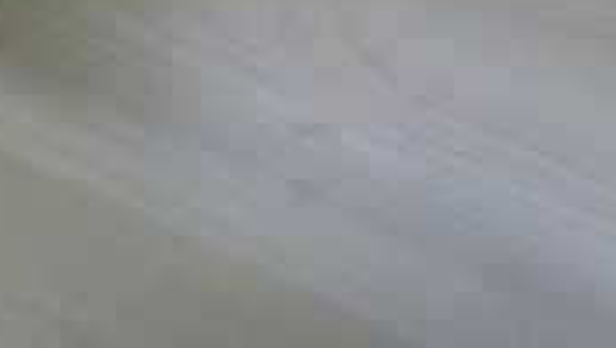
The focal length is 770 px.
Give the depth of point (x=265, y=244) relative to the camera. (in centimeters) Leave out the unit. 15.7
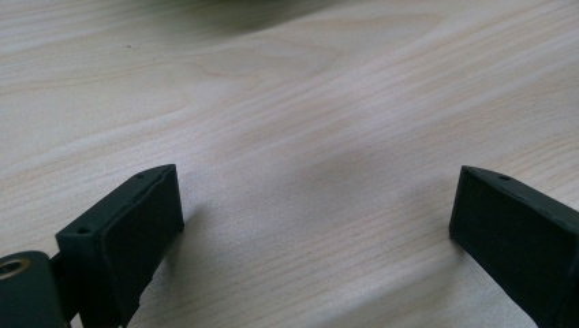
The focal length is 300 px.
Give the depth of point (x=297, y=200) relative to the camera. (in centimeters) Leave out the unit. 10.5
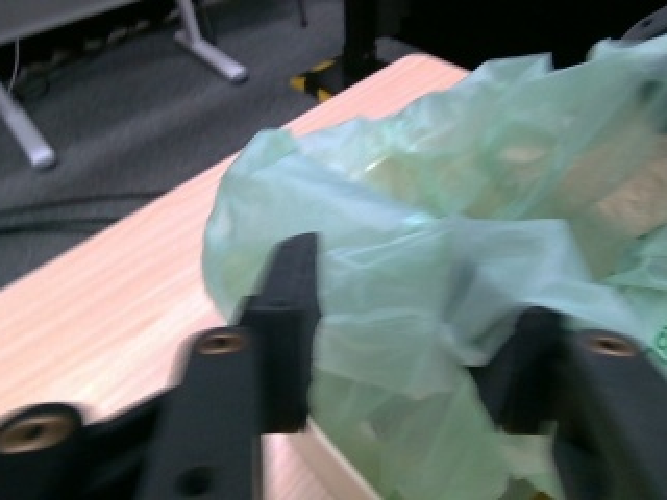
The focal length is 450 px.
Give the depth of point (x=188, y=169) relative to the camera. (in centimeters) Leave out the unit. 145.9
